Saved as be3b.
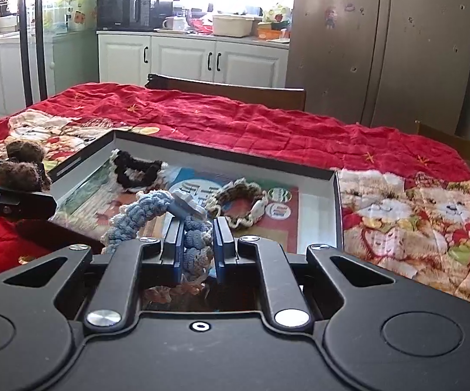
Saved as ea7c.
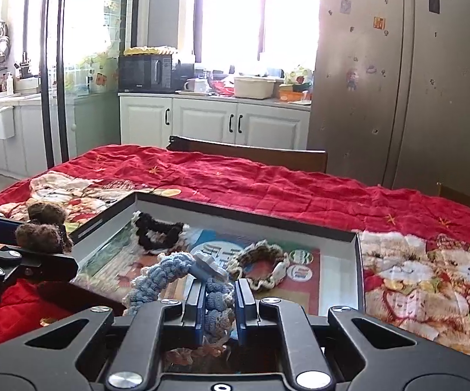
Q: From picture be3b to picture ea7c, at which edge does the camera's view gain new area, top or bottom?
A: Top.
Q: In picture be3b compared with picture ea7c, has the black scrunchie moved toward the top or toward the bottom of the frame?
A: Toward the top.
